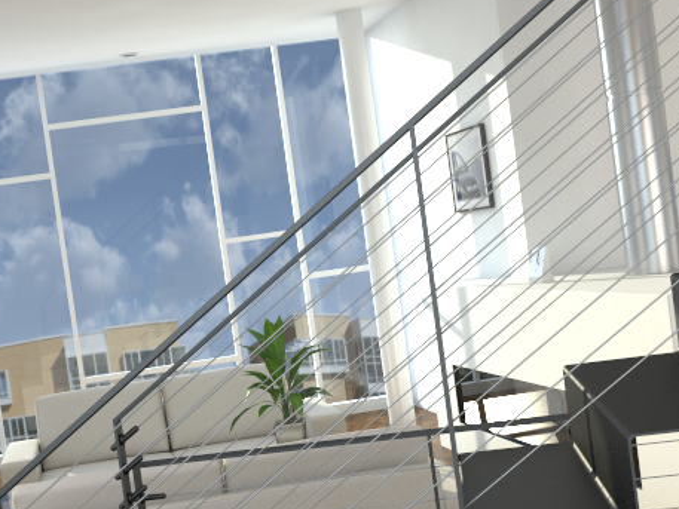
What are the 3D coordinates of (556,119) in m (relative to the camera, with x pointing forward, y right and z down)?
(6.19, 0.98, -0.62)

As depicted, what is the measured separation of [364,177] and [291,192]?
41.4 inches

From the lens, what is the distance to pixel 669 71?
6.15m

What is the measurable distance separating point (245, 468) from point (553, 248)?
2.68 m

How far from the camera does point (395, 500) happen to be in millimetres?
3951

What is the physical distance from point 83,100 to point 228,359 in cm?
188

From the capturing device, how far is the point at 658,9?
20.2 feet

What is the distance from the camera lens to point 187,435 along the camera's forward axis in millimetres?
6446

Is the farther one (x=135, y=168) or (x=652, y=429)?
(x=135, y=168)

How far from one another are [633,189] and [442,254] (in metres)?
2.27

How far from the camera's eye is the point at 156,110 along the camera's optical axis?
8.30m

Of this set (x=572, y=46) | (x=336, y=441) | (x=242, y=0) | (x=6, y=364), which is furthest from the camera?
(x=6, y=364)

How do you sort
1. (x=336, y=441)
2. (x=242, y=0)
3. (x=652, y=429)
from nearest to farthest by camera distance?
(x=652, y=429), (x=336, y=441), (x=242, y=0)

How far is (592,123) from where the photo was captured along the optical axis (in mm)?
6176

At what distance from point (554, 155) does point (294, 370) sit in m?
1.72

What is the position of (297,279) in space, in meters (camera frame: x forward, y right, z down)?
(8.49, -0.27, 0.16)

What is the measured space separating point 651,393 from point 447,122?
790 millimetres

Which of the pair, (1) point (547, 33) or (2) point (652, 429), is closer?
(2) point (652, 429)

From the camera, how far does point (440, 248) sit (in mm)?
7530

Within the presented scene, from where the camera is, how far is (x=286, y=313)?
27.8 ft

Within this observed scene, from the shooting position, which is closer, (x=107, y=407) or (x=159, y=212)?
(x=107, y=407)

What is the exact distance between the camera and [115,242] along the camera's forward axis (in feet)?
27.0

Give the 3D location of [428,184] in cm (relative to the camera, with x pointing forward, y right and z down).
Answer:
(759, 50, -39)
